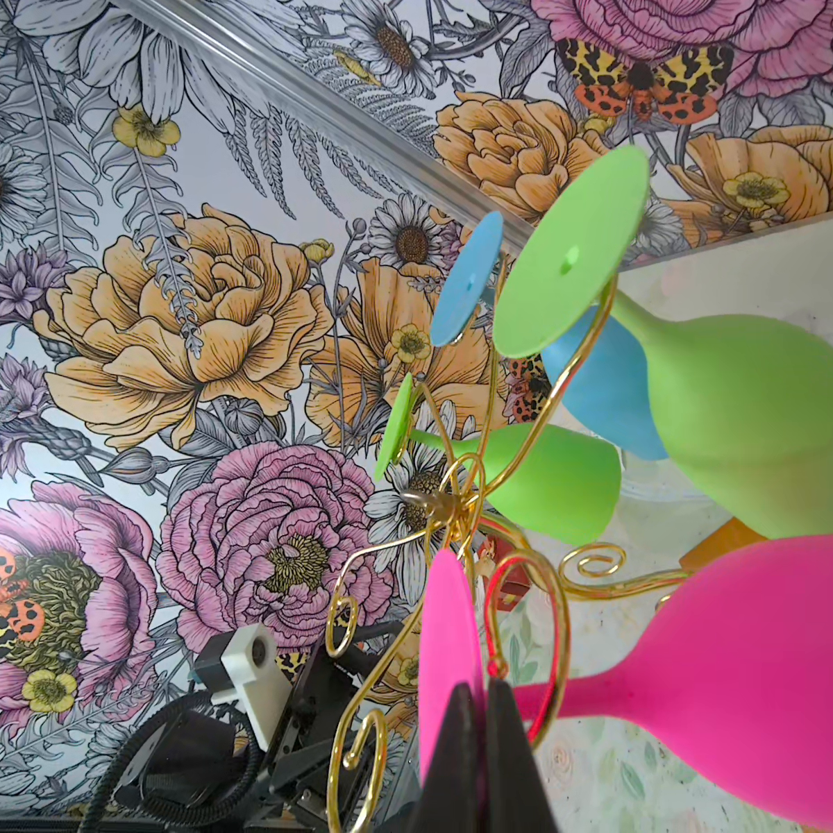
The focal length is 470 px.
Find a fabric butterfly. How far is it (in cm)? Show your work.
Pixel: (677, 88)
Opposite edges: (578, 80), (723, 85)
Span in the image = sqrt((723 - 578)**2 + (85 - 80)**2) = 145 px
True span ~ 13.1 cm
Distance from the camera = focal length * true span / span in the image = 470 * 13.1 / 145 = 42.5 cm
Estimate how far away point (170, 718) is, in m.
0.38
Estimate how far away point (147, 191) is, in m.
0.60
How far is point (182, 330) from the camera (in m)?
0.63
